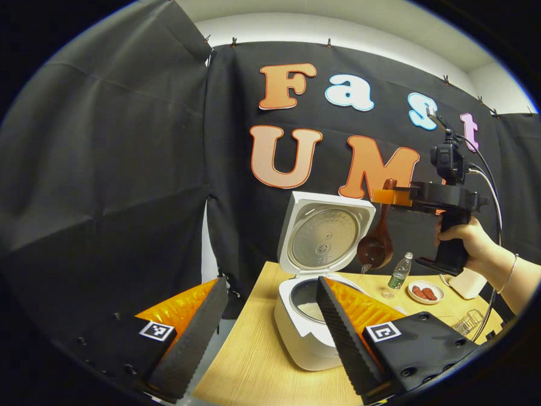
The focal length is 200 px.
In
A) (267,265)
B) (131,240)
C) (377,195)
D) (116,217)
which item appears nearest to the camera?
(377,195)

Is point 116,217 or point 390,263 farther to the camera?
point 390,263

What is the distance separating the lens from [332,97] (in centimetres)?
71.3

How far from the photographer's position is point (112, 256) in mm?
376

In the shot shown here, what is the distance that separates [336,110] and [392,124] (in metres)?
0.276

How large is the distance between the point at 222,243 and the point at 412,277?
3.448 feet

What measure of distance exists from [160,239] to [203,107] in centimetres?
74.3

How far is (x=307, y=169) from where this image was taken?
0.801m

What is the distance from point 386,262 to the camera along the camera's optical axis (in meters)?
0.313

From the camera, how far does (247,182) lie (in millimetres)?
921

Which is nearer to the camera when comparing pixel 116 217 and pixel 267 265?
pixel 116 217

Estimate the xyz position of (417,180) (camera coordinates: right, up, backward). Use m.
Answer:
(0.676, 0.120, -0.689)

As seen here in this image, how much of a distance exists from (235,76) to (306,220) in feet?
3.060

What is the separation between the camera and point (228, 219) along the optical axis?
3.258 ft

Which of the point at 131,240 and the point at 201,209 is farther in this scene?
the point at 201,209

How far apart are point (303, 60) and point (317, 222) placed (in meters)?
0.905

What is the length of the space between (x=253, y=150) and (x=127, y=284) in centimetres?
80.4

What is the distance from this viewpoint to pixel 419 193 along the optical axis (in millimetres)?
178

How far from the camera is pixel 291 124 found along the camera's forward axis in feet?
2.555

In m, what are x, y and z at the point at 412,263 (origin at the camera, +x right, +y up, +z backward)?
(0.742, -0.361, -0.758)

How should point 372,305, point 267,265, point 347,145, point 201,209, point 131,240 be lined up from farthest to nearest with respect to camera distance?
point 201,209
point 267,265
point 347,145
point 131,240
point 372,305

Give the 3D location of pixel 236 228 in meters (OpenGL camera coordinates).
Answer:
(-0.185, -0.160, -1.027)

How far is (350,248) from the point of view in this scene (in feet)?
1.569
